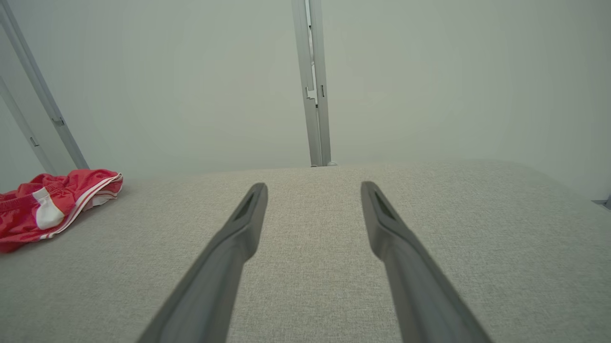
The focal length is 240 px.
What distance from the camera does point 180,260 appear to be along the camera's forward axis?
28.9 cm

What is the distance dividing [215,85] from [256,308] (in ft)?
1.923

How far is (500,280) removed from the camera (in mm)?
225

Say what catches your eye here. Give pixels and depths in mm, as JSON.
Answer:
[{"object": "garment", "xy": [53, 202], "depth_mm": 369}]

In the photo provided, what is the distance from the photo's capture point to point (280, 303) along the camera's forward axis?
0.230 meters

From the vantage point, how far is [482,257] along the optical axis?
0.251m

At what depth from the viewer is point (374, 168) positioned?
17.94 inches

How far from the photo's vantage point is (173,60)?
2.062ft

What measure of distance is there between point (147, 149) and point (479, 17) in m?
0.981

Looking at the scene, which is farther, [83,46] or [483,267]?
[83,46]

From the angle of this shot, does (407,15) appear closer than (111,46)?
Yes

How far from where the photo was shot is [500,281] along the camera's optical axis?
0.224 meters

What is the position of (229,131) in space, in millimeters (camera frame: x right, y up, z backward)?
(-219, 115, -689)

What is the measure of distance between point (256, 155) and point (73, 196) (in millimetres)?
417

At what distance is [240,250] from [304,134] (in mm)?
587

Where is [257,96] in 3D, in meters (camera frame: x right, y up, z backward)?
(-0.126, 0.200, -0.630)

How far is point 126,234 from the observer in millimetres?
347

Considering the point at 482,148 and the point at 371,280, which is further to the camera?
the point at 482,148
